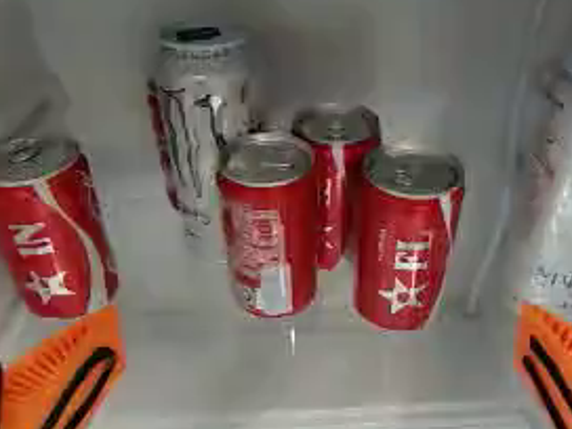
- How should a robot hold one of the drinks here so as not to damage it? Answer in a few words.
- Gently around the sides, kept upright
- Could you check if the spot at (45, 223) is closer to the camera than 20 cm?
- no
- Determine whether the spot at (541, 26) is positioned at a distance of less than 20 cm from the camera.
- no
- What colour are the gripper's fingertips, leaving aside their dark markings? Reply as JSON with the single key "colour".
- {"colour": "orange"}
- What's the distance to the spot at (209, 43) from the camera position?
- about 27.6 cm
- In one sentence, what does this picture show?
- Several drinks cans, most of them red, stand on a pale shelf in what looks like a fridge, with a gripper's fingertips at the edges.
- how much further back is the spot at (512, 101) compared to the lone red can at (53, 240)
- about 11.3 cm
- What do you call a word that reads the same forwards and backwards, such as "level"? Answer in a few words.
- A palindrome
